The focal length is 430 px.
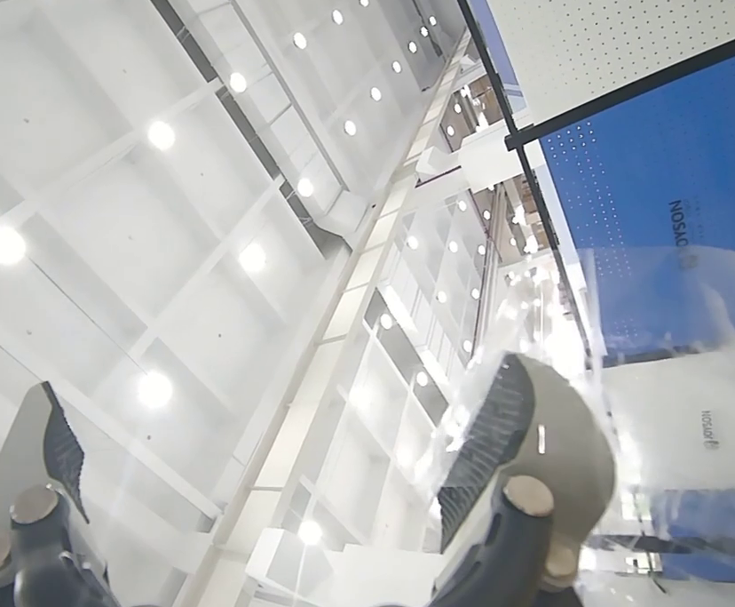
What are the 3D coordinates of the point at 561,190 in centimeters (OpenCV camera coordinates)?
(86.5, -48.9, 220.0)

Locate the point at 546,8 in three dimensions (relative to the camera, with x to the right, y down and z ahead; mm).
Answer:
(675, -1119, 1846)

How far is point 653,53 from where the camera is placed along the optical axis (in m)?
1.852

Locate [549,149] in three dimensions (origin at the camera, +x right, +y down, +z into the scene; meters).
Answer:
(0.782, -0.653, 2.118)

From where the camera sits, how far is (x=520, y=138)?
2120 millimetres

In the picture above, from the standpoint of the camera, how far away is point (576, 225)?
7.443ft

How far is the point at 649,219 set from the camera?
2176 millimetres

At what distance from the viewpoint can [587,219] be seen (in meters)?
2.243

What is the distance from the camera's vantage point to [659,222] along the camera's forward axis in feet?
7.125

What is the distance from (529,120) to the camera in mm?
2082

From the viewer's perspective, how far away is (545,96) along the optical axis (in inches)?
79.36

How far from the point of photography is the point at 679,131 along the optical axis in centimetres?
196.5
